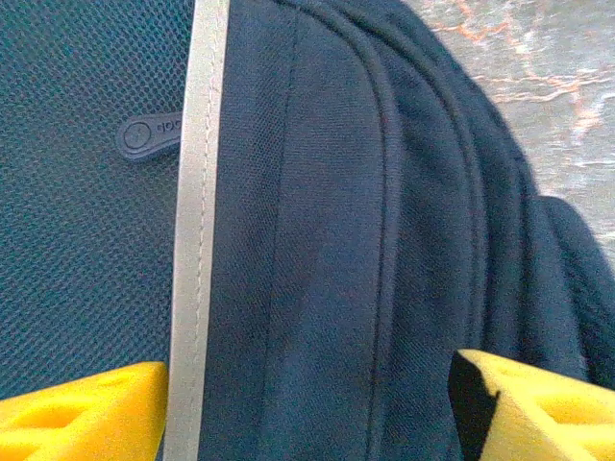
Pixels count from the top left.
Between the navy fabric at [327, 240] and the spot at pixel [494, 267], the one lying at greater depth is the spot at pixel [494, 267].
The camera sees the spot at pixel [414, 339] at a depth of 117 millimeters.
Looking through the camera, the spot at pixel [589, 169] is about 189 millimeters away.
Comparing the spot at pixel [244, 350] with the spot at pixel [578, 115], the object at greater depth is the spot at pixel [578, 115].
The distance separating the spot at pixel [244, 350] and the navy fabric at [327, 240] is roughly 37 millimeters.
